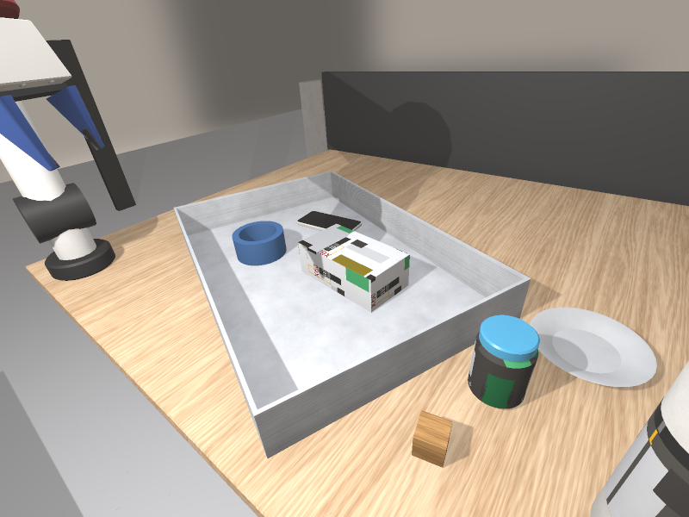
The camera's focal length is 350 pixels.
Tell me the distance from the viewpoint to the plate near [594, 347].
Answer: Roughly 470 mm.
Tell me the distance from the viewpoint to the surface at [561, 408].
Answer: Roughly 403 mm.
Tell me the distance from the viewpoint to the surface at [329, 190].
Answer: Roughly 959 mm.
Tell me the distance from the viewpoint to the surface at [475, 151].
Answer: Roughly 1056 mm.
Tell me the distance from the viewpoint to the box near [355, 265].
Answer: Roughly 556 mm.
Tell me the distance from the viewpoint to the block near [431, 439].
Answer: Roughly 348 mm.
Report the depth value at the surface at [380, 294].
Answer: Roughly 555 mm.
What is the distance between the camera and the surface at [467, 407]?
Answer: Roughly 411 mm.
